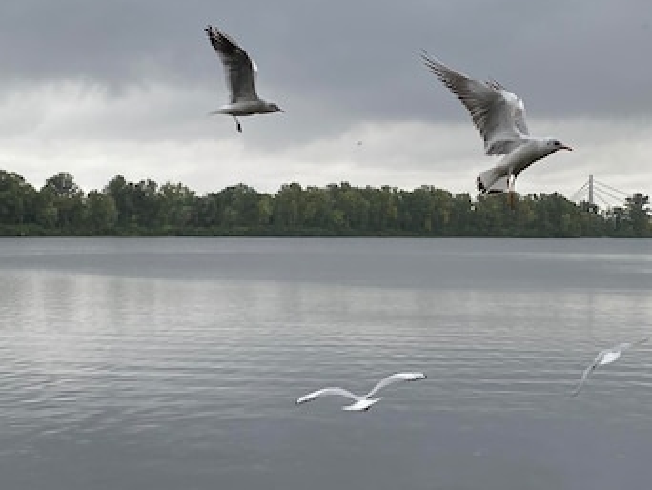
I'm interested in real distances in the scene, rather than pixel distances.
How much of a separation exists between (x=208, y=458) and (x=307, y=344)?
20940 millimetres

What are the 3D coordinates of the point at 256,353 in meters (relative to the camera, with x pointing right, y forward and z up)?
(-2.67, 40.74, -4.20)

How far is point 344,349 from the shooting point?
4231 cm

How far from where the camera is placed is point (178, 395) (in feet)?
103

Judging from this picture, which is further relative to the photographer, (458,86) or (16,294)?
(16,294)

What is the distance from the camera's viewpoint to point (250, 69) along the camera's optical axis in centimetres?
1625

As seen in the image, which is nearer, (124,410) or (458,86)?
(458,86)

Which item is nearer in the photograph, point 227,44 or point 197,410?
point 227,44

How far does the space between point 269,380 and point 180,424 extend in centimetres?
756

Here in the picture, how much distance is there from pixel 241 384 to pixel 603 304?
139 feet

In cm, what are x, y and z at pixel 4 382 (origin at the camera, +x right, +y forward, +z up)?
(-1017, 3403, -435)

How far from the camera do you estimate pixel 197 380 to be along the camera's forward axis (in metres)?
34.3

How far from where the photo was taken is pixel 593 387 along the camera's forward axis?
3245cm

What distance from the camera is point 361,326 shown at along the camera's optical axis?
51327 mm

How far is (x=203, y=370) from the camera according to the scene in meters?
36.4

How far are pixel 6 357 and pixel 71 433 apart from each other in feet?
50.8

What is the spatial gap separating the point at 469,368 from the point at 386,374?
3.31 meters

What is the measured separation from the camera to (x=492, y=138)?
15.1 meters

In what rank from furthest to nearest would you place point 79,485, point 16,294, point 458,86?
1. point 16,294
2. point 79,485
3. point 458,86

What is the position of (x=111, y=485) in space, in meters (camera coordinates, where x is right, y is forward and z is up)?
(-4.19, 20.94, -4.72)

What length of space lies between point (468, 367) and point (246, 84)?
23259mm

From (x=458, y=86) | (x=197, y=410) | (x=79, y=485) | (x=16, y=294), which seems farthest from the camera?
(x=16, y=294)

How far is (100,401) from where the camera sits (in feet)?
99.8
